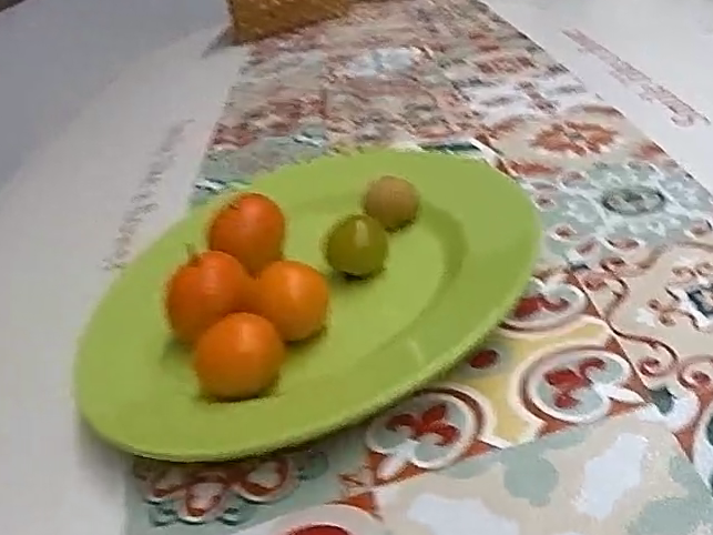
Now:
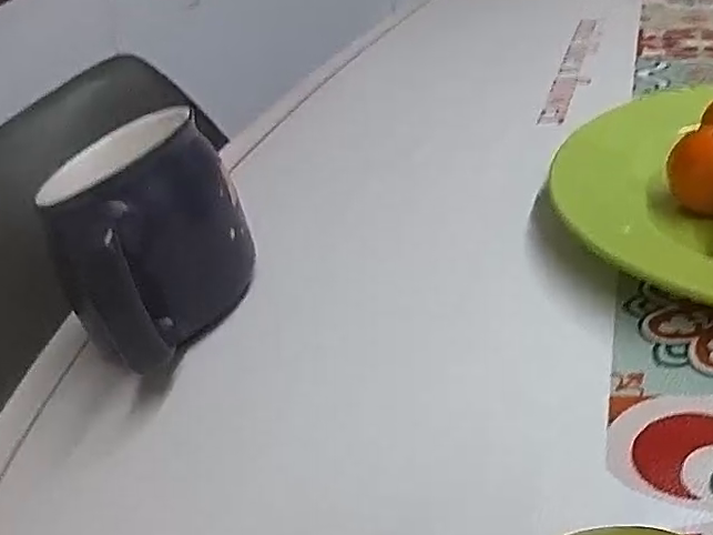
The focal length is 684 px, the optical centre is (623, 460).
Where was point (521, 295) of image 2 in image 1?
[65, 485]
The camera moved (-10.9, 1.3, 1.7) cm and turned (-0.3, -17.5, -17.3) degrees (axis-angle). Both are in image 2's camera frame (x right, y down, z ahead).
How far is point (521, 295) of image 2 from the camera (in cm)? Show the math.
Match in image 1: (65, 485)
Lens distortion: too large to triangulate
Depth ≈ 25.1 cm
